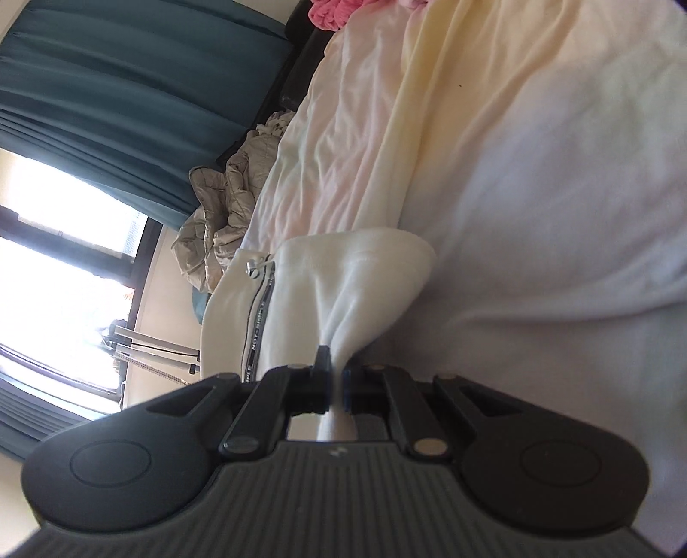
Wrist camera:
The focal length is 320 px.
Give me the range from the camera to the spot at pixel <497, 330>.
Answer:
4.7 inches
Find the depth of the spot at pixel <96, 158>.
Answer:
43.5 inches
Nearer to camera: the spot at pixel <404, 63>, or the spot at pixel <212, 388>?
Answer:
the spot at pixel <212, 388>
